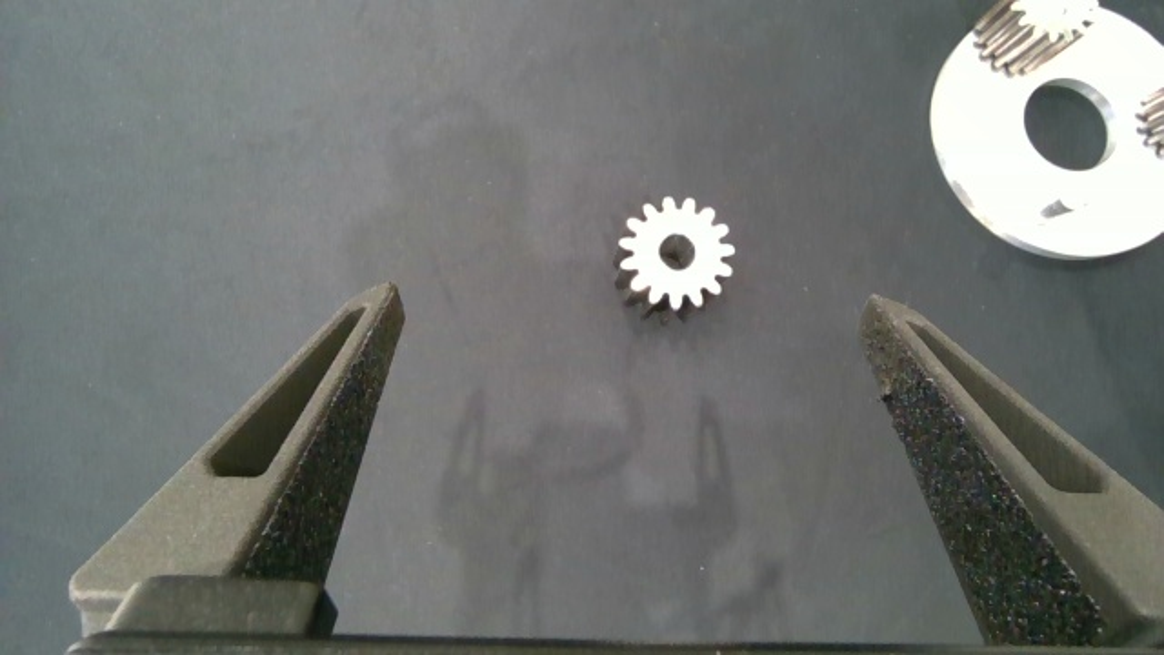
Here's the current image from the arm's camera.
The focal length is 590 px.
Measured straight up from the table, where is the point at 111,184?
~0.0 centimeters
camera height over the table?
~27.2 centimeters
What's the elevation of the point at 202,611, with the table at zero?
~20.6 centimeters
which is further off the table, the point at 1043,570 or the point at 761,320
The point at 1043,570
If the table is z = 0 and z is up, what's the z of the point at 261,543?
~19.8 centimeters
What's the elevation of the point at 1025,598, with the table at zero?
~19.4 centimeters
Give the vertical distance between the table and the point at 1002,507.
~19.2 centimeters
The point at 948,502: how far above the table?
~17.8 centimeters
